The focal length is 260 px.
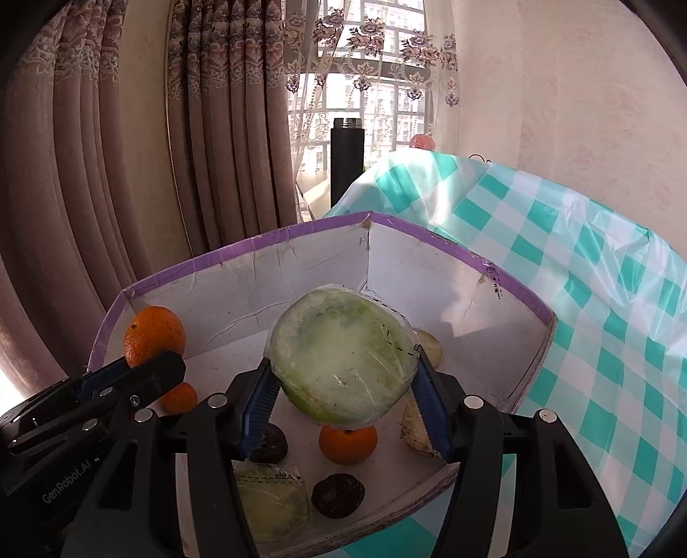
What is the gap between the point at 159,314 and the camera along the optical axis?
116 mm

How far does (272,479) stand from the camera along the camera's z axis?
13.7cm

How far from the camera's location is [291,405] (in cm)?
23.0

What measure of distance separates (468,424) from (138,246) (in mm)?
554

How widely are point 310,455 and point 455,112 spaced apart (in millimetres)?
1229

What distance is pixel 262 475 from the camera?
0.447 ft

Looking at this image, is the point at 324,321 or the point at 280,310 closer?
the point at 324,321

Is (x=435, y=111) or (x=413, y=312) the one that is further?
(x=435, y=111)

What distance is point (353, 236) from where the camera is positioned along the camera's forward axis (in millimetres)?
316

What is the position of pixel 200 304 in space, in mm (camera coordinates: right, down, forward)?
(-157, 22, 256)

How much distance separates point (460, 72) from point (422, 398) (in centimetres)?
124.4

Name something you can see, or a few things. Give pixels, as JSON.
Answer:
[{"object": "teal-and-white checked plastic cloth", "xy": [579, 266]}]

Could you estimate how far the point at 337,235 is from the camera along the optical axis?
305 mm

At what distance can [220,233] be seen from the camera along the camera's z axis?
2.510 ft

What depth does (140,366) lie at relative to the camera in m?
0.091

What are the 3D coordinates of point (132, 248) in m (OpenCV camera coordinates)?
(-0.401, -0.069, 0.376)

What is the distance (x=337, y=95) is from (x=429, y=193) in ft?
2.627

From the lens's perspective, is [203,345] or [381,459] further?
[203,345]
